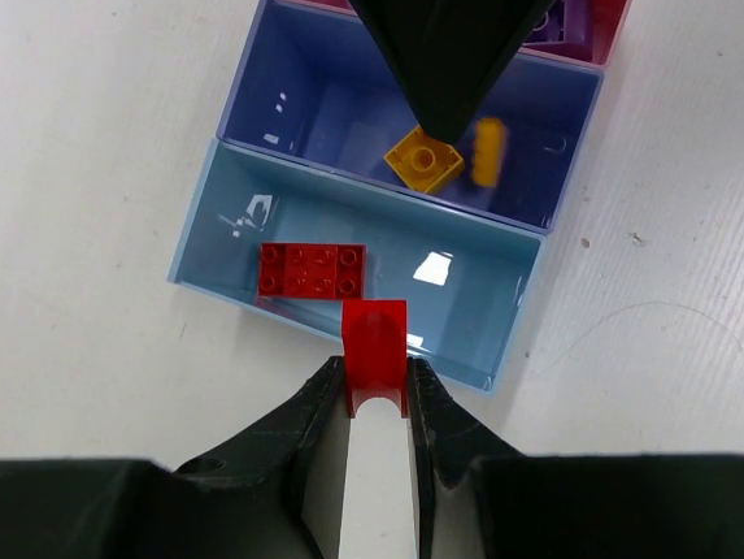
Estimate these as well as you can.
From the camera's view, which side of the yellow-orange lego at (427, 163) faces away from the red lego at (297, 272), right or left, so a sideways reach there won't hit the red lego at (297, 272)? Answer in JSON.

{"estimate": "right"}

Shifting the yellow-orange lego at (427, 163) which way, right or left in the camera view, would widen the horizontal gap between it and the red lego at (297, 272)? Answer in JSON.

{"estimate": "right"}

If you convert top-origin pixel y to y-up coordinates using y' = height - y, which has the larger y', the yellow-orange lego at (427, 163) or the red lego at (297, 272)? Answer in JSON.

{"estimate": "the yellow-orange lego"}

